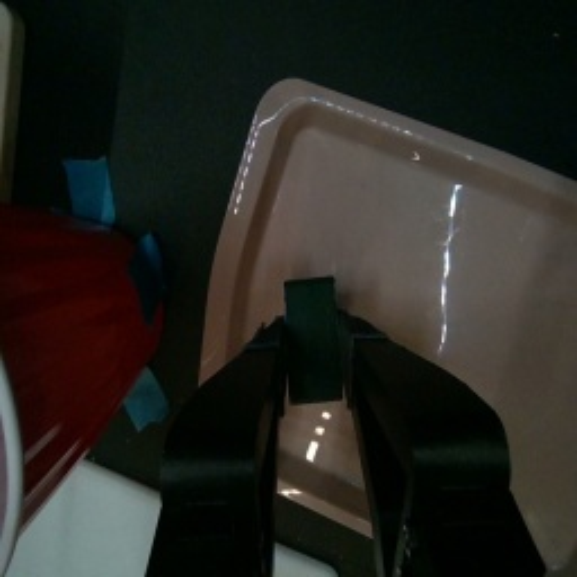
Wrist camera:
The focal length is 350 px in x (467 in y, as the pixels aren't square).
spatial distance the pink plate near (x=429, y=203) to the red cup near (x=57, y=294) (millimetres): 150
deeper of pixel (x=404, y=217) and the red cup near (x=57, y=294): pixel (x=404, y=217)
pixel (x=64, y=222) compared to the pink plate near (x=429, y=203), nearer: pixel (x=64, y=222)
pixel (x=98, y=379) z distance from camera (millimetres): 123
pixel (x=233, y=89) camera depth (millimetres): 167
